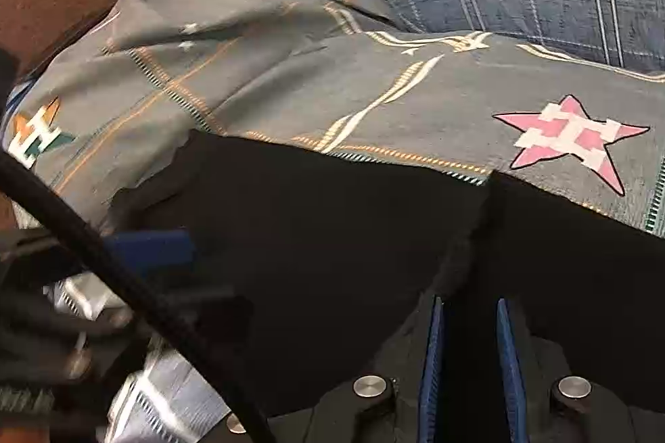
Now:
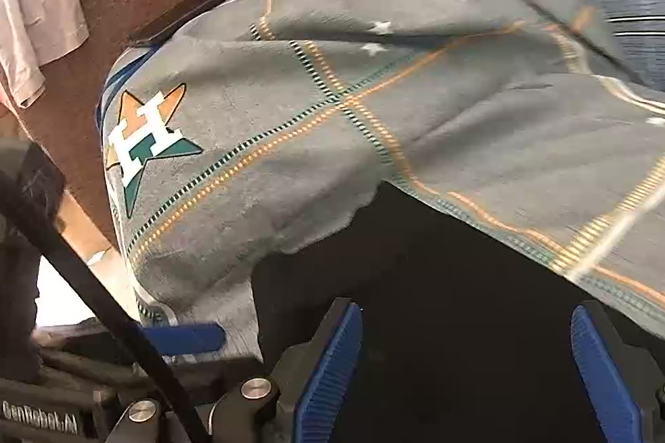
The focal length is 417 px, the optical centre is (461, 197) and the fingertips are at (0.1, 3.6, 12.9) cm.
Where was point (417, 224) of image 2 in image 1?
[212, 147]
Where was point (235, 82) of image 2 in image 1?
[93, 88]
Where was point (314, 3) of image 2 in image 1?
[144, 21]
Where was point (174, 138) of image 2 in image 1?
[55, 135]
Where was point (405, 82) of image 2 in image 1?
[212, 64]
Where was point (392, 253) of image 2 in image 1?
[194, 165]
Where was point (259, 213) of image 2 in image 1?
[116, 174]
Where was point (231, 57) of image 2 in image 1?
[89, 70]
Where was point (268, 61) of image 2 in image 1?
[114, 69]
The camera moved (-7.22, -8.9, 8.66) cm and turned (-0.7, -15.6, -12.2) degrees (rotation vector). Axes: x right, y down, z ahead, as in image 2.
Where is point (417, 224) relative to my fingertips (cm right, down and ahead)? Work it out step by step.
Match in image 1: (212, 147)
Lens distortion: too large to triangulate
Depth ≈ 22.4 cm
Right of the camera = (x - centre x) × depth / focal length = (417 - 461) × 22.4 / 417 = -2.4 cm
Down from the camera = (y - centre y) × depth / focal length = (224 - 197) × 22.4 / 417 = 1.5 cm
Offset = (right, down, depth) - fingertips = (-2.4, 1.5, 22.4) - (0.1, 3.6, 12.9) = (-2.5, -2.1, 9.5) cm
Between the fingers? no
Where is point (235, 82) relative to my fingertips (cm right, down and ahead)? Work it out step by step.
Match in image 1: (93, 88)
Lens distortion: too large to triangulate
Depth ≈ 26.7 cm
Right of the camera ≈ -16.8 cm
Down from the camera ≈ -8.6 cm
Offset = (right, down, depth) - fingertips = (-16.8, -8.6, 26.7) - (0.1, 3.6, 12.9) = (-16.9, -12.2, 13.8) cm
Between the fingers? no
